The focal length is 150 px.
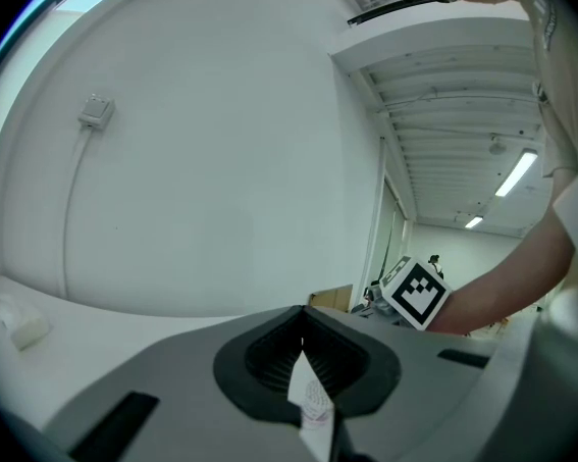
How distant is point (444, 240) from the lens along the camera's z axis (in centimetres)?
303.0

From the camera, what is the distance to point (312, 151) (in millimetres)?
737

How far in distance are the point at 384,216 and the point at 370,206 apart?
3.964 ft

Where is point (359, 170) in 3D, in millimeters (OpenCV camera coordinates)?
(561, -490, 1117)

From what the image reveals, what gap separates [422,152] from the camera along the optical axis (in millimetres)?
1564

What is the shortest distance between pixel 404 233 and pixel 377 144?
3.298 meters

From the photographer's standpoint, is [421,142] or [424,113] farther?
[421,142]

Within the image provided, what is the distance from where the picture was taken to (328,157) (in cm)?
83.4

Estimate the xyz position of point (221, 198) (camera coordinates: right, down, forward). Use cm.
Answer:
(-22.3, -10.8, 48.8)

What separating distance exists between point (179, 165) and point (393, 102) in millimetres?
1890

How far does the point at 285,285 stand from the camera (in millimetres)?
734

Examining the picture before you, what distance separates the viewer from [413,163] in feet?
6.125

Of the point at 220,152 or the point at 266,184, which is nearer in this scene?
the point at 220,152

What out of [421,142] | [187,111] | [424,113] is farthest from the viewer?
[421,142]

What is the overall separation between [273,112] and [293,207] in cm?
42.6

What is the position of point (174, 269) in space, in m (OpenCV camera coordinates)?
(-0.349, 0.116, 0.410)

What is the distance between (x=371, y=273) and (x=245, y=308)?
88.63 inches

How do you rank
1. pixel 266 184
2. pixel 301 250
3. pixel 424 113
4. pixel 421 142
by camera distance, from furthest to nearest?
pixel 421 142, pixel 424 113, pixel 301 250, pixel 266 184

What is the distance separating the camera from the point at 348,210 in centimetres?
105.9

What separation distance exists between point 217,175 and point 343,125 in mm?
918

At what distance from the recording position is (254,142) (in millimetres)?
530

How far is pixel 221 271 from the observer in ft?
1.687
